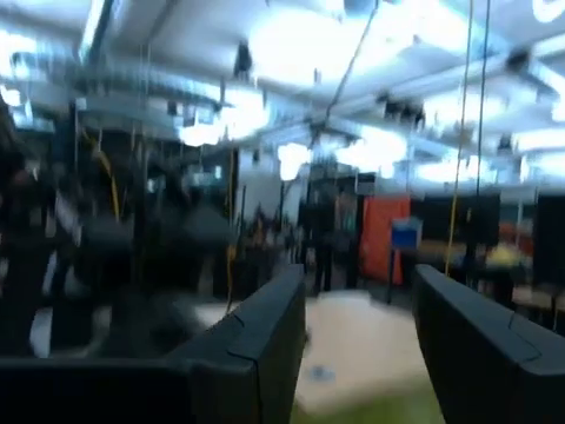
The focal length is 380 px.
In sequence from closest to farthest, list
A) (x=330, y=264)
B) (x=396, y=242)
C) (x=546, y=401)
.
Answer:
1. (x=546, y=401)
2. (x=396, y=242)
3. (x=330, y=264)

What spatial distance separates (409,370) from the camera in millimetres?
880

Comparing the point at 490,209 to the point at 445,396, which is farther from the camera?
the point at 490,209

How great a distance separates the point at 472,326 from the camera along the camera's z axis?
68 millimetres

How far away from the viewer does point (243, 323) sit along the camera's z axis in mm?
71

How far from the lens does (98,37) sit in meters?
3.312

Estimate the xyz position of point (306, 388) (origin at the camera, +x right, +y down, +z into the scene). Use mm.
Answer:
(50, 359, 773)

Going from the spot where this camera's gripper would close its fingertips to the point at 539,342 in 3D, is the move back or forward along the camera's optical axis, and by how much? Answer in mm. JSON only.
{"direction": "back", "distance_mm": 50}

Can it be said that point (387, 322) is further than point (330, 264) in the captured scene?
No

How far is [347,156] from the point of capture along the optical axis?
5.328 metres

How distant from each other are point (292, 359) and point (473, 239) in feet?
9.258

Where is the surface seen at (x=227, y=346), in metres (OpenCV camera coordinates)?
(-0.009, 0.022, 0.062)

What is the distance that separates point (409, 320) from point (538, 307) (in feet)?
4.345

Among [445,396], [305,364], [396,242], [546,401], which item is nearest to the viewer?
[546,401]

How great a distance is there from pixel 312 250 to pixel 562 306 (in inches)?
109.77

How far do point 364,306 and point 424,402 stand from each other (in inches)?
31.10

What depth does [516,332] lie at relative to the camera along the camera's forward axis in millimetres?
62

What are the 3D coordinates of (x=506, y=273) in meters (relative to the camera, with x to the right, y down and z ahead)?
(1.663, 0.460, 2.673)

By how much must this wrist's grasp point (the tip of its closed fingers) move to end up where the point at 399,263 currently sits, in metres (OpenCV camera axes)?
(1.136, 0.486, 3.562)

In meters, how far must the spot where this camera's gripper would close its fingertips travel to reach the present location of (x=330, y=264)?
4.455

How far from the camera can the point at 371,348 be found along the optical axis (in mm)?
1031

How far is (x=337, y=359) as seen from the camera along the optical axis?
93.3cm

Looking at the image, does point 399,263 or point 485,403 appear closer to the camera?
point 485,403

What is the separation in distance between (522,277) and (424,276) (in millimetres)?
3121

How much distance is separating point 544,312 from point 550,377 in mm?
2650

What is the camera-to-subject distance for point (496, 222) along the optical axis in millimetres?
2516
